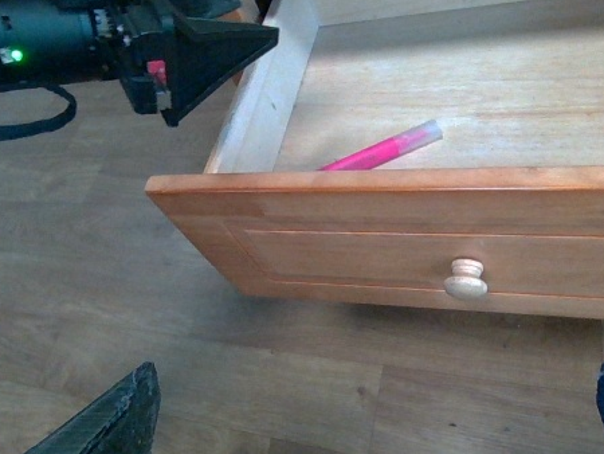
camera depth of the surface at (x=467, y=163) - 15.4in
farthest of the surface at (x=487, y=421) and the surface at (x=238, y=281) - the surface at (x=487, y=421)
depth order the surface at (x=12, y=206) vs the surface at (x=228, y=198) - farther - the surface at (x=12, y=206)
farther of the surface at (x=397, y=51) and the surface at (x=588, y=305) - the surface at (x=397, y=51)
